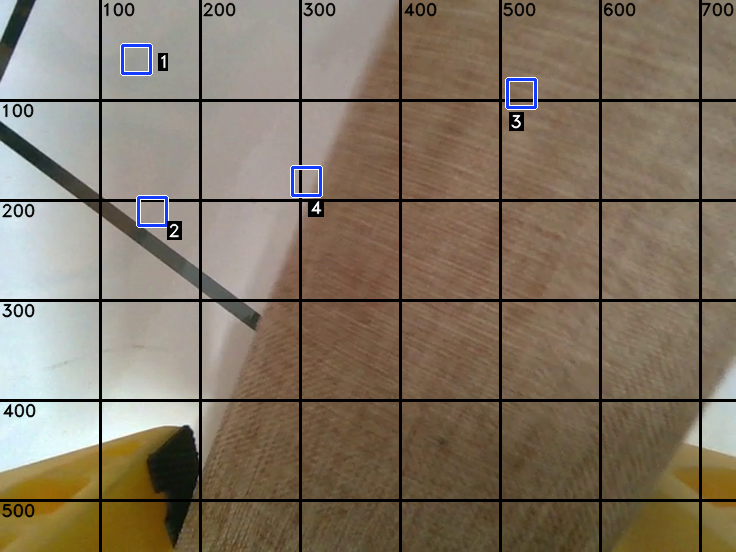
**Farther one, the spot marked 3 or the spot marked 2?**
the spot marked 2

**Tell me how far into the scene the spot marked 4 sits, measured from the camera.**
roughly 9.5 cm

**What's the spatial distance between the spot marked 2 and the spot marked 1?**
roughly 3.3 cm

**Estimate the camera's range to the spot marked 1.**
roughly 9.8 cm

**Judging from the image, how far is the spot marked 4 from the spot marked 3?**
roughly 4.9 cm

